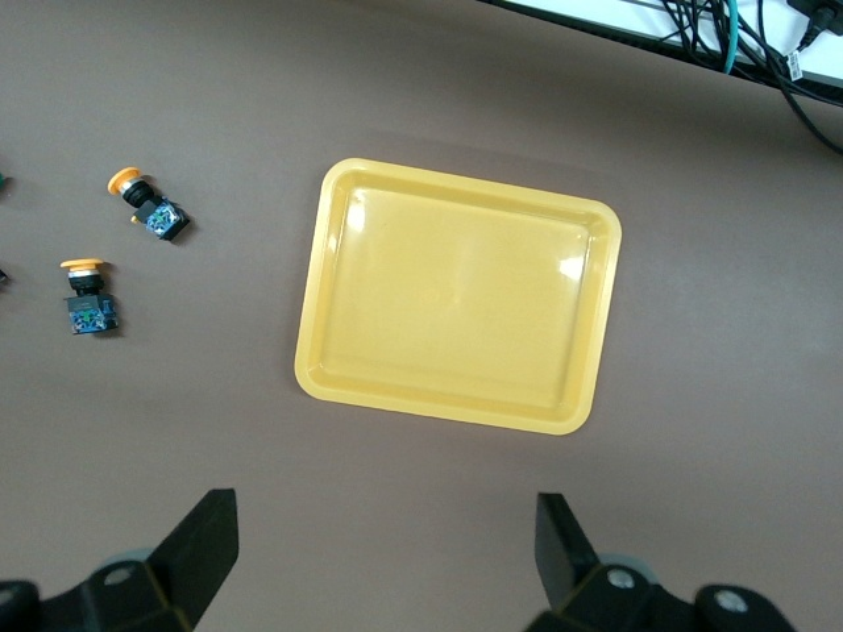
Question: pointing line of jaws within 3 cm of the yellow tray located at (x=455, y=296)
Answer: No.

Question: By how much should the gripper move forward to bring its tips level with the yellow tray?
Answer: 42.9 cm.

